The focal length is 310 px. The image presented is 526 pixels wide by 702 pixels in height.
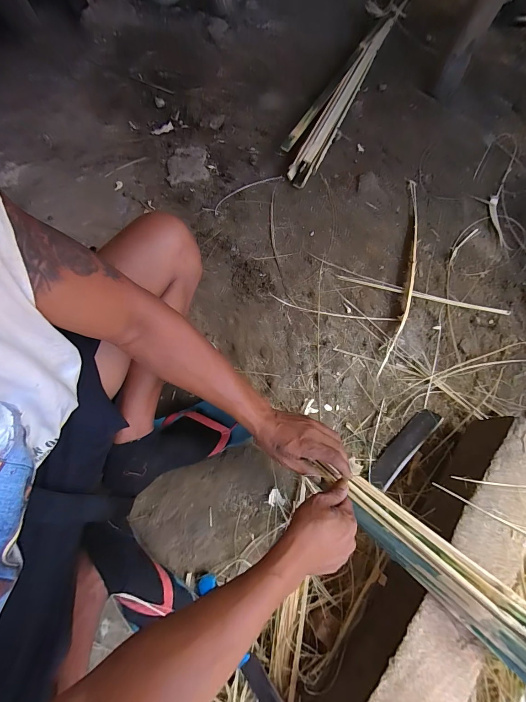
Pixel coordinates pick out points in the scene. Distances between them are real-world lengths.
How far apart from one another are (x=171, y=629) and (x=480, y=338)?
30.46 inches

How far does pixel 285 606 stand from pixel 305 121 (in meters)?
1.065

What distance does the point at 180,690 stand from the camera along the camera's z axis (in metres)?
0.265

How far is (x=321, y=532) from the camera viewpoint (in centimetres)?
38.7

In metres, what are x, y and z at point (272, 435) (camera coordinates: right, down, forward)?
(0.014, 0.121, 0.453)

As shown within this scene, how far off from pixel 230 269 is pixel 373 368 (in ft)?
1.330

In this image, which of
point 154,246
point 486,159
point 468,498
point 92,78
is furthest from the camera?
point 92,78

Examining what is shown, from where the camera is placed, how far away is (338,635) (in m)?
0.508

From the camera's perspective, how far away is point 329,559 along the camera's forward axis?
398mm

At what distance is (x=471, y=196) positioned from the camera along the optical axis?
0.813 meters

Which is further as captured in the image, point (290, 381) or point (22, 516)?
point (290, 381)

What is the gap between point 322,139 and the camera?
0.786m

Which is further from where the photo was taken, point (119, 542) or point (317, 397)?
point (317, 397)

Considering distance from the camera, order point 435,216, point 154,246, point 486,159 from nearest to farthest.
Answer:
point 154,246
point 435,216
point 486,159

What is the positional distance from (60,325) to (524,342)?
905 millimetres

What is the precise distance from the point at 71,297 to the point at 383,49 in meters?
1.321

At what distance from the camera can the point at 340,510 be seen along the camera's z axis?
421mm

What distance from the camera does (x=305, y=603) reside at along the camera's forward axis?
0.545m

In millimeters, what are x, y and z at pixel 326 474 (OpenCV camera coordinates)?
(97, 184, 476)

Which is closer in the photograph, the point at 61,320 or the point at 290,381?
the point at 61,320

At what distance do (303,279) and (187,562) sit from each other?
0.623 metres

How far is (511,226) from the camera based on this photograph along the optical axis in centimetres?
80.6

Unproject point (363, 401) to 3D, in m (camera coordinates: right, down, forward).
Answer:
(0.219, 0.106, 0.673)
